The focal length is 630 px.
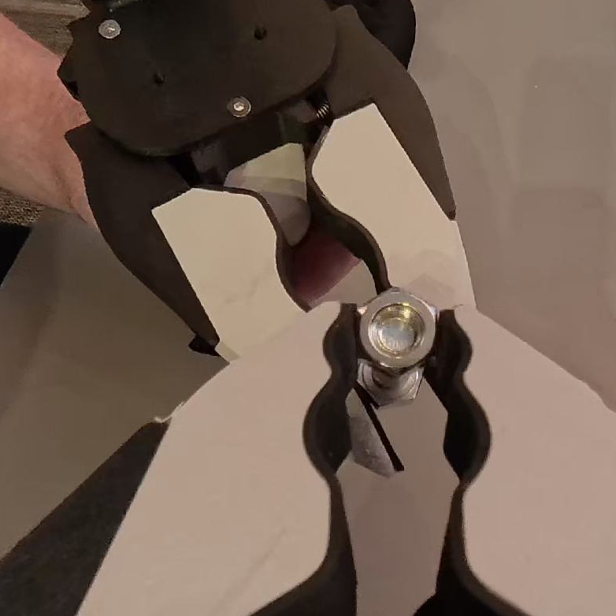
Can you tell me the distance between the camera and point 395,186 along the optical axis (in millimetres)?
174

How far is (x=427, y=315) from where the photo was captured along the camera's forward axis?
12.8cm

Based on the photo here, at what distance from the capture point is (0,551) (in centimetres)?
27.3

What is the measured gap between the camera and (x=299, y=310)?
0.165 metres

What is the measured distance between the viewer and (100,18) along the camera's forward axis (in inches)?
7.62

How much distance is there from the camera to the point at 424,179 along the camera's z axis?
0.570 feet

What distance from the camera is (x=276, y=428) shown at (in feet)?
0.301

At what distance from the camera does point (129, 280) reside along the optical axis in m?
0.344

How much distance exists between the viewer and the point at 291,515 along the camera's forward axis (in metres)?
0.077
